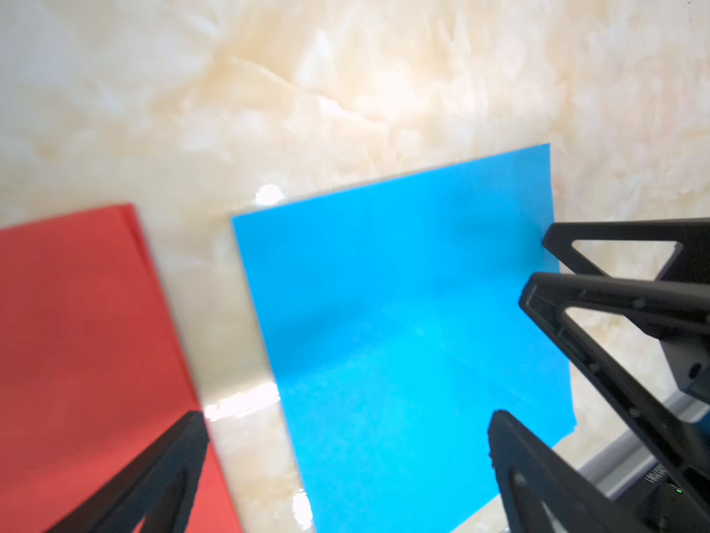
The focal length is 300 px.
Prompt: how much the gripper must go left-right, up-down and front-back for touching the straight-lying sky-blue paper sheet at <390, 271>? No need to be exact.
Response: right by 2 centimeters / up by 2 centimeters / forward by 7 centimeters

Prompt: How far is the red sheet at <58, 380> beyond where the jaws currently end, along the gripper axis? No need to be exact.
Response: 1 centimeter

Prompt: What's the sideways correction so the jaws line up with the red sheet at <58, 380>? No need to be exact.
Response: left by 10 centimeters

